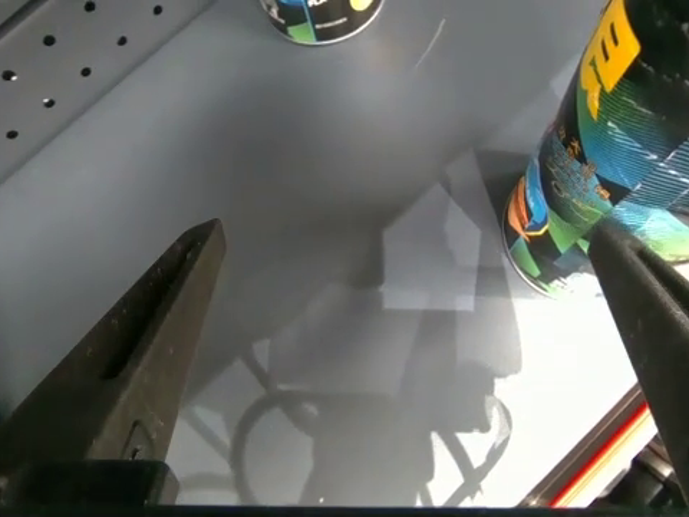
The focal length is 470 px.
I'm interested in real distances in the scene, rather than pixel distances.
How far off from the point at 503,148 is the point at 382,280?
8.1 centimetres

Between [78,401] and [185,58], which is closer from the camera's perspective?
[78,401]

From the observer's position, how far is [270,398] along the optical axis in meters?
0.201

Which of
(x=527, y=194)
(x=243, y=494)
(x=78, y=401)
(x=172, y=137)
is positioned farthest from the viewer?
(x=172, y=137)

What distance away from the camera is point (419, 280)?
20.2 cm

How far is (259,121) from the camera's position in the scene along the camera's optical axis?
23.1cm

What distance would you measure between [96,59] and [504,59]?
0.660 feet

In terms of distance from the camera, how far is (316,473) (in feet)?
0.625

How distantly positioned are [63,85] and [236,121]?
3.51 inches

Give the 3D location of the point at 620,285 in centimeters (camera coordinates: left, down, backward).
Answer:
(-6.4, 0.6, -10.5)

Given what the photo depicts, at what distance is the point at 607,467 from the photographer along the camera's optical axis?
0.173m

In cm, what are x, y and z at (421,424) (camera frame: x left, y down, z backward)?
(-3.1, 6.7, -18.8)

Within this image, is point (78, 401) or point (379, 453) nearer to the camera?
point (78, 401)

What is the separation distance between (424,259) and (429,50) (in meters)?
0.102

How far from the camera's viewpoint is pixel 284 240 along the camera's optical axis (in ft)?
0.707

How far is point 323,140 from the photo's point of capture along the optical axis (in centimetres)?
22.3

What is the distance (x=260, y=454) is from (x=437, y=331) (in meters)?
0.090

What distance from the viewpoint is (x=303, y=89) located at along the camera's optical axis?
0.231 metres

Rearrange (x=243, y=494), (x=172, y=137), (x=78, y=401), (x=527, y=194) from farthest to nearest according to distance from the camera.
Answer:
(x=172, y=137), (x=243, y=494), (x=527, y=194), (x=78, y=401)

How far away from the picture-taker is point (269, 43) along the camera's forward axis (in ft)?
0.784

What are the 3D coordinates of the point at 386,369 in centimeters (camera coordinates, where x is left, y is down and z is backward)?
(-1.8, 4.7, -19.6)

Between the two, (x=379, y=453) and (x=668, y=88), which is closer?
(x=668, y=88)

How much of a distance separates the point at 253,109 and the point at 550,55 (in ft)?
0.467
